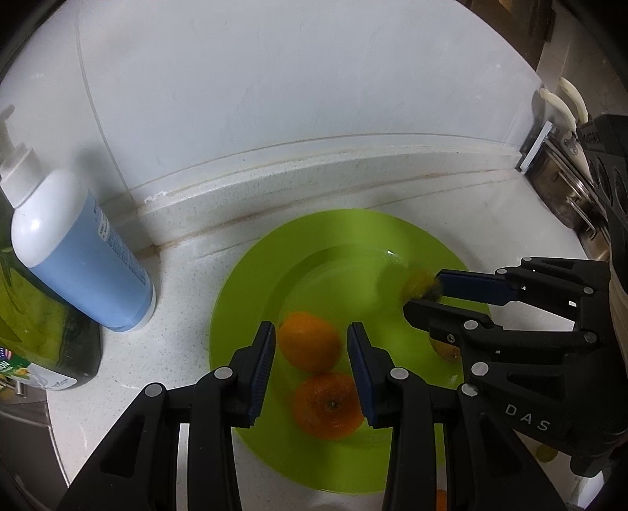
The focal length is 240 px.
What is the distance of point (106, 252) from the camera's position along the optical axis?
10.1 centimetres

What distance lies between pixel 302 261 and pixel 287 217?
0.063 meters

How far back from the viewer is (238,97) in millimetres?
137

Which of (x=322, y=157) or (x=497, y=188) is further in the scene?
(x=497, y=188)

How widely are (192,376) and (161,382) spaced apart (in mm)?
27

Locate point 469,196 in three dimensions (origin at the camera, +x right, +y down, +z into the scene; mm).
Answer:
(230, -102, 284)

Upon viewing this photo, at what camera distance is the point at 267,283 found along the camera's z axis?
17.1 centimetres

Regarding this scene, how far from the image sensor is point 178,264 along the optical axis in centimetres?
19.0

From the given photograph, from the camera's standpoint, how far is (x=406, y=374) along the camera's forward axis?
7.4 centimetres

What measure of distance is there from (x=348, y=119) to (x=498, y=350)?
0.211m

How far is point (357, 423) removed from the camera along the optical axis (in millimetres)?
109

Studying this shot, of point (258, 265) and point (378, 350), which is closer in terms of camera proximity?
point (378, 350)

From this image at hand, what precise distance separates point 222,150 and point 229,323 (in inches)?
5.25

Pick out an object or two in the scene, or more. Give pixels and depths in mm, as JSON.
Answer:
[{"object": "orange", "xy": [309, 341], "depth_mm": 106}]

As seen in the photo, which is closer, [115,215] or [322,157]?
[115,215]

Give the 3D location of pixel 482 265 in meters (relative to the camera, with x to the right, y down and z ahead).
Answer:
(0.189, -0.001, 0.218)

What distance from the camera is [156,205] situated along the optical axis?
0.168 meters

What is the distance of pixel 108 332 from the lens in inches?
5.81
